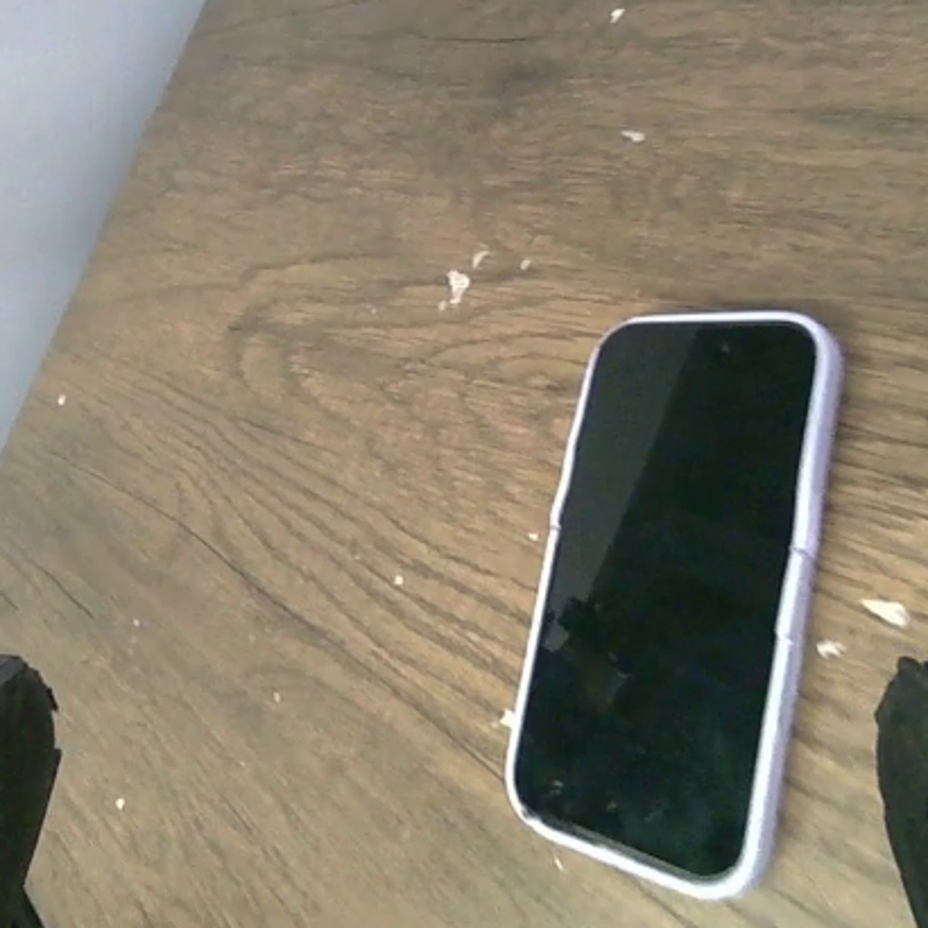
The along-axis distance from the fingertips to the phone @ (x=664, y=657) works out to 0.113 m.
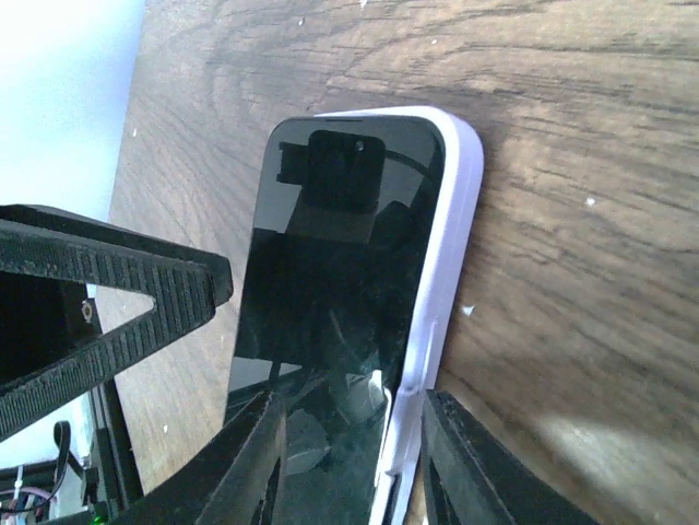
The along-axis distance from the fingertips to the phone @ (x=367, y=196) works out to 0.034 m.
